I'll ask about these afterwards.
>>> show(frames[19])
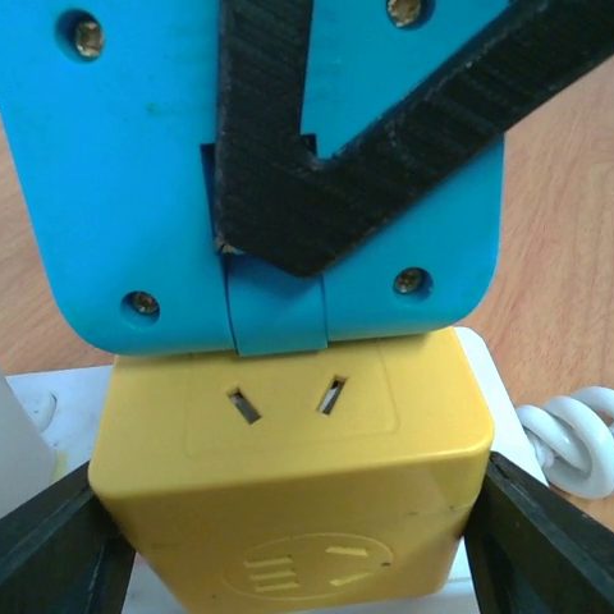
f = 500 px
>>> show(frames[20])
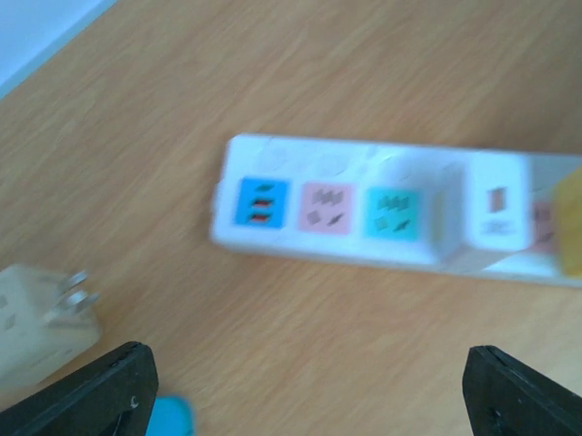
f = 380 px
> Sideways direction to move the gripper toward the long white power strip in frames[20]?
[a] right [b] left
[a] right
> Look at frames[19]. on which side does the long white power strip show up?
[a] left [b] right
[a] left
